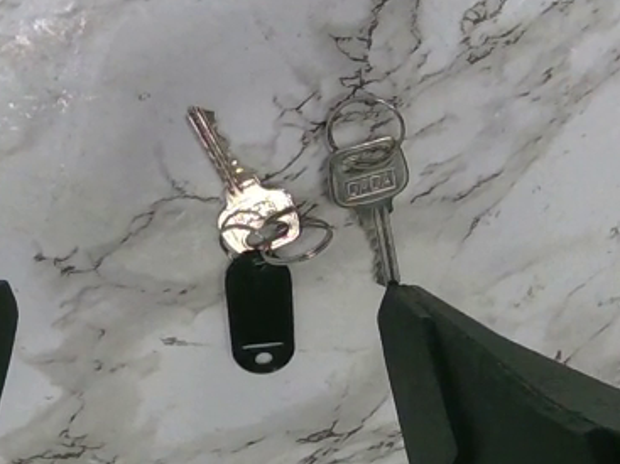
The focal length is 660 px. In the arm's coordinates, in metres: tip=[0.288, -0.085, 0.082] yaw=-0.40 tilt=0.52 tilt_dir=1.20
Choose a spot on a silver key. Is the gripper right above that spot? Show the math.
Silver key: pixel (257, 206)
Spot straight below the gripper: (208, 201)
Error right in the picture: about 0.016 m
Error up in the picture: about -0.002 m
Picture right, in the arm's axes = (cos(yaw), sin(yaw)) = (cos(-0.40), sin(-0.40)) = (0.921, -0.389)
Picture up, in the arm's axes = (-sin(yaw), cos(yaw)) = (0.389, 0.921)
Move = error right * picture right + error up * picture up = 0.016 * (0.921, -0.389) + (-0.002) * (0.389, 0.921) = (0.014, -0.008) m
New position = tip + move = (0.288, -0.085) + (0.014, -0.008) = (0.302, -0.093) m
Distance to move = sqrt(0.014^2 + (-0.008)^2) = 0.016 m
Lined up (within 0.02 m)? 0.016 < 0.02, so yes
